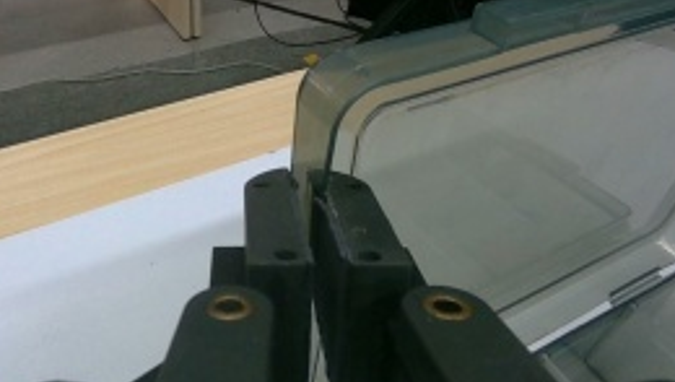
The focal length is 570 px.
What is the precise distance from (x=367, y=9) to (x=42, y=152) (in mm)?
1324

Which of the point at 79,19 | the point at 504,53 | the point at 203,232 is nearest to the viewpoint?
the point at 504,53

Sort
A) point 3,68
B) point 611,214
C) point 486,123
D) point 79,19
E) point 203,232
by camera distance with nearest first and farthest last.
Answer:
point 486,123, point 611,214, point 203,232, point 3,68, point 79,19

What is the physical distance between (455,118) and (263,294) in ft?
0.266

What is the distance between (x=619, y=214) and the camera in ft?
0.770

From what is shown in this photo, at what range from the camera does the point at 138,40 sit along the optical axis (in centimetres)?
170.7

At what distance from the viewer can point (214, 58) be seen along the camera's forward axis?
167.4cm

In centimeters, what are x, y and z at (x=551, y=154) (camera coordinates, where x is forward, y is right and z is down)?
(18.8, 6.6, -1.2)

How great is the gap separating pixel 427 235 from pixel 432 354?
0.111 m

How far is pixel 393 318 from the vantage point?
0.075 metres

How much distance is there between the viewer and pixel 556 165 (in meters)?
0.193

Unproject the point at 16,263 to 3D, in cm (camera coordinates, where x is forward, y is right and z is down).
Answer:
(24.7, -15.1, 3.5)

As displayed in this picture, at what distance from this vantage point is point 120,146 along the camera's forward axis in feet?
1.143

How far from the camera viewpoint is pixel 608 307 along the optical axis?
0.777ft

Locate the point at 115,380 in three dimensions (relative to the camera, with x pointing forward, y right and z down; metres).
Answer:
(0.216, -0.089, 0.076)

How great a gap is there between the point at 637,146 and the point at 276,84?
26.8 centimetres

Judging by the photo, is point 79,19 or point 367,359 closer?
point 367,359

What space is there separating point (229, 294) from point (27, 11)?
6.748 feet

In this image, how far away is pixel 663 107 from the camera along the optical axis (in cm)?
20.7

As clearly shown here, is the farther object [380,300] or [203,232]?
[203,232]

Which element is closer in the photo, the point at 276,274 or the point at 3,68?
the point at 276,274

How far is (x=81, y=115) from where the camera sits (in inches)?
54.69

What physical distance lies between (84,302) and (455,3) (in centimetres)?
130.4
